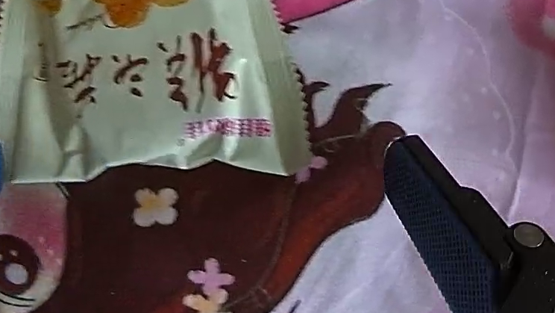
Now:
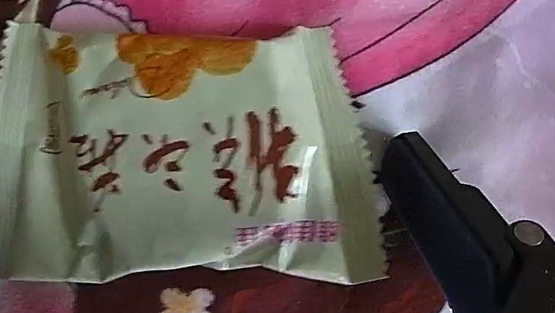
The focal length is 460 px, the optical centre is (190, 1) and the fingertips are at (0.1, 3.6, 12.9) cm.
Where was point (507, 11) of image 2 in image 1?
out of view
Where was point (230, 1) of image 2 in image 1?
out of view
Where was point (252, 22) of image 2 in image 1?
out of view
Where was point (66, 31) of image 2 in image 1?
out of view
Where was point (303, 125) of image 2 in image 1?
[237, 42]
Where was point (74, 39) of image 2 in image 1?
out of view
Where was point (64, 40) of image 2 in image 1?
out of view
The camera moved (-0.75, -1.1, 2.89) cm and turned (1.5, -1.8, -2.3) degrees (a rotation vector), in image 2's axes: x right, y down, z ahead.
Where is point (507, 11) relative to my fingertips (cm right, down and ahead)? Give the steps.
In image 1: out of view, so can't triangulate
Estimated depth ~ 11.8 cm
Right of the camera ~ 9.8 cm
Down from the camera ~ 0.3 cm
Offset = (right, down, depth) - fingertips = (9.8, 0.3, 11.8) - (0.1, 3.6, 12.9) = (9.7, -3.3, -1.1) cm
Would the fingertips close on that exact spot? no
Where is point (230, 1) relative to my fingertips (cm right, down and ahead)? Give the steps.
In image 1: out of view, so can't triangulate
Estimated depth ~ 12.5 cm
Right of the camera = (x - centre x) * depth / focal length = (230 - 190) * 12.5 / 460 = 1.1 cm
Down from the camera = (y - centre y) * depth / focal length = (1 - 1) * 12.5 / 460 = 0.0 cm
Offset = (right, down, depth) - fingertips = (1.1, 0.0, 12.5) - (0.1, 3.6, 12.9) = (1.0, -3.6, -0.4) cm
Would the fingertips close on that exact spot? no
